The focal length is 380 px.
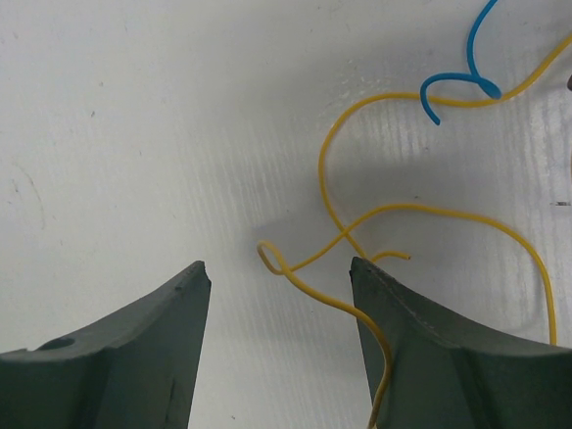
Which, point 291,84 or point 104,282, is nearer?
point 291,84

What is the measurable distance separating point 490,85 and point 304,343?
0.426 feet

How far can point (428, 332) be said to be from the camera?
0.078 meters

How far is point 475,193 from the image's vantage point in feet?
0.452

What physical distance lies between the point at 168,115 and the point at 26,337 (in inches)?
8.10

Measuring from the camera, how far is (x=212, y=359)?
0.203 metres

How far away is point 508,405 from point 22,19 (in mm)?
267

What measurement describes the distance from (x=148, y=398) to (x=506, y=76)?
141 mm

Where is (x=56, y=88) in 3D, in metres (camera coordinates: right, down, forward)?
(-0.125, -0.068, 0.207)

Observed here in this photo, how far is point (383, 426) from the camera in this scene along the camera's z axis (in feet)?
0.348

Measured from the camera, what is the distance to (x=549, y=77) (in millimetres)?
123

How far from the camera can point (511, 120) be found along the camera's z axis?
12.9cm

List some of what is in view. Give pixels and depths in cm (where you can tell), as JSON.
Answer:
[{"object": "thin blue wire", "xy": [470, 50]}, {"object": "white worktop", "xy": [116, 129], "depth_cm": 19.6}, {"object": "thin yellow wire", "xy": [439, 210]}]

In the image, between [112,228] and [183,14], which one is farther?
[112,228]

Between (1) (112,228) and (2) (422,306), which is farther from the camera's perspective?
(1) (112,228)

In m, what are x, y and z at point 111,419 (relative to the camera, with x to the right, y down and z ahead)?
(-0.030, 0.036, 0.065)

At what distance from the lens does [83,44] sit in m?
0.193

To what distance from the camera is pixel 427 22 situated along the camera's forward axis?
5.23 inches
